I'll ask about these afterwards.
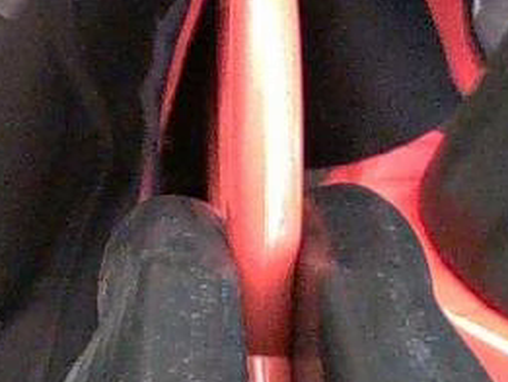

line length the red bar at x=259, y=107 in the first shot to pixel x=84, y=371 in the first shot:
0.04 m.
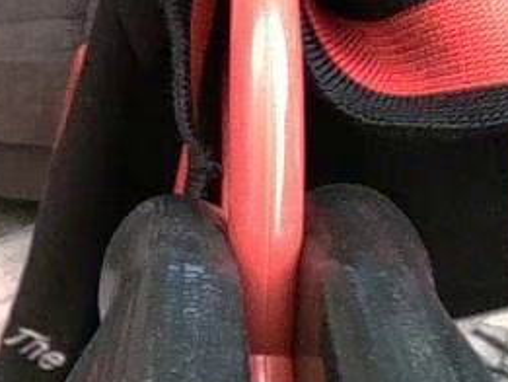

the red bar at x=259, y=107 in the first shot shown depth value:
0.09 m.
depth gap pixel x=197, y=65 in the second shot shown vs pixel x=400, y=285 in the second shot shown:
0.04 m.
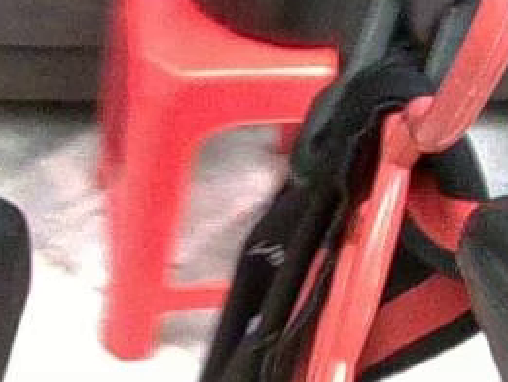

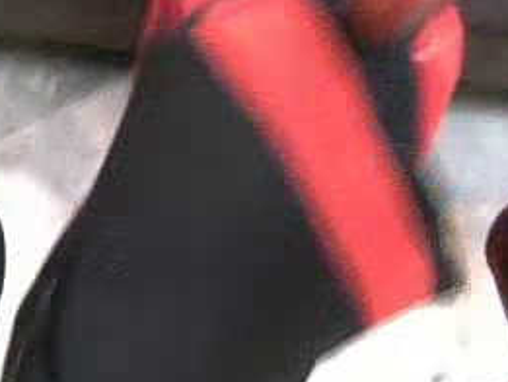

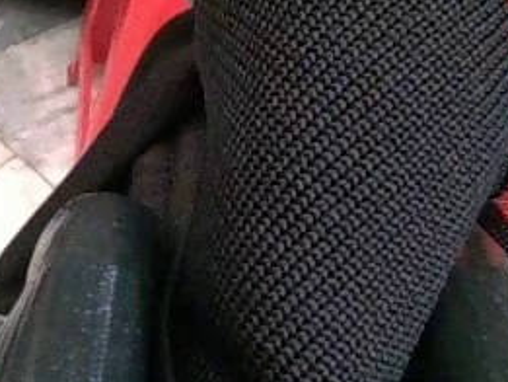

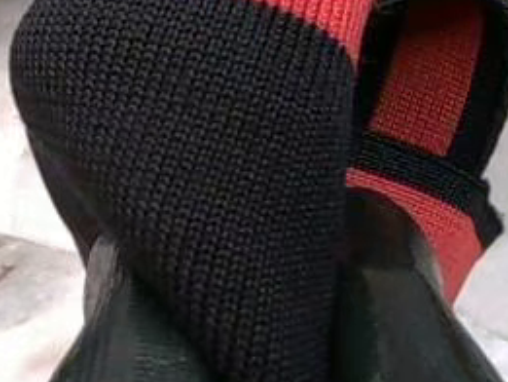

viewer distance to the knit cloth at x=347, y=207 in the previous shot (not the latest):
0.06 m.
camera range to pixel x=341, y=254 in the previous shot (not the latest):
0.06 m.
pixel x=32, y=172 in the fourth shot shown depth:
1.05 m.
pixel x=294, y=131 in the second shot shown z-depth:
0.09 m.
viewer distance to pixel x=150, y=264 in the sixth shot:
0.06 m.
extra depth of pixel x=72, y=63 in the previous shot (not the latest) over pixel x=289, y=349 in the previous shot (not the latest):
1.02 m.
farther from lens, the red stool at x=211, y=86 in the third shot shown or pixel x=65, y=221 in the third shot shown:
Pixel x=65, y=221 in the third shot shown.
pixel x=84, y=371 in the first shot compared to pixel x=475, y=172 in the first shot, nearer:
Pixel x=84, y=371 in the first shot.
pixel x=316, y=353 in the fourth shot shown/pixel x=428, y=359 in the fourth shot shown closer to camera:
Pixel x=316, y=353 in the fourth shot shown.
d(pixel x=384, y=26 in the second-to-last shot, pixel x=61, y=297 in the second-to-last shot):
0.04 m.
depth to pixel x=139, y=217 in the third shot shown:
0.83 m.
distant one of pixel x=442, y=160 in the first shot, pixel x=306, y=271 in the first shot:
Pixel x=442, y=160 in the first shot.
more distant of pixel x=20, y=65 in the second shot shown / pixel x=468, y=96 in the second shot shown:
Pixel x=20, y=65 in the second shot shown.
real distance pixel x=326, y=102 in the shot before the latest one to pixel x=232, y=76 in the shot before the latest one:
0.01 m.
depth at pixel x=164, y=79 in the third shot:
0.74 m.
